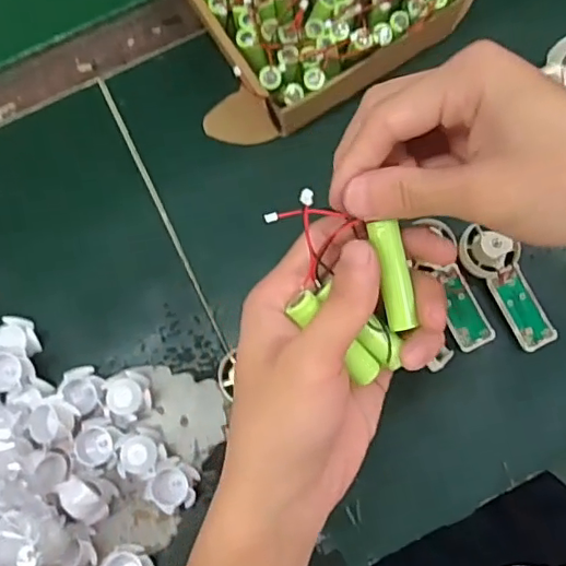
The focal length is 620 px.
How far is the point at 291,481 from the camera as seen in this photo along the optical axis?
25.7cm

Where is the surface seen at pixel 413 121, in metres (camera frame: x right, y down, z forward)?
(0.052, -0.064, 0.239)

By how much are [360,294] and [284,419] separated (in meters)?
0.06

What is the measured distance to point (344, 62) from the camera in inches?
16.20

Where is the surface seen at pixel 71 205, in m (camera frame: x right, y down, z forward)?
(-0.155, -0.057, 0.470)

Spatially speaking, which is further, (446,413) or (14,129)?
(14,129)

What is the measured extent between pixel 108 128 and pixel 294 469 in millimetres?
318

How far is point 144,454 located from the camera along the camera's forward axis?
413 millimetres

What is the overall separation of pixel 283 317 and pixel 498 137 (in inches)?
4.46

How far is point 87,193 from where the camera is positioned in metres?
0.47

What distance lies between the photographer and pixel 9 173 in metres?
0.48

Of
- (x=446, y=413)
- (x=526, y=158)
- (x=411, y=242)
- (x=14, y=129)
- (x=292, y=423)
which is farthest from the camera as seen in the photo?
(x=14, y=129)

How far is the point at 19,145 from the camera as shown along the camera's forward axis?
47.7cm

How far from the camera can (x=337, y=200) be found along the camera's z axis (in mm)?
258

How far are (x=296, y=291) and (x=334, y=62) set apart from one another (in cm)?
20.9

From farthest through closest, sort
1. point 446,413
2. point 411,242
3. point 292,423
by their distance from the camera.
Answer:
point 446,413
point 411,242
point 292,423

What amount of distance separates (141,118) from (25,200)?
105 millimetres

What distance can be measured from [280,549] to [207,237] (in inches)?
9.54

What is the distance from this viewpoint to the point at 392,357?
0.892 feet

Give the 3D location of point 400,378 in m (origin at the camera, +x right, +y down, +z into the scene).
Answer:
(0.088, 0.071, 0.455)

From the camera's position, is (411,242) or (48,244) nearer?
(411,242)

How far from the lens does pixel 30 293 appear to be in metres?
0.46

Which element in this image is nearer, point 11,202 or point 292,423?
point 292,423
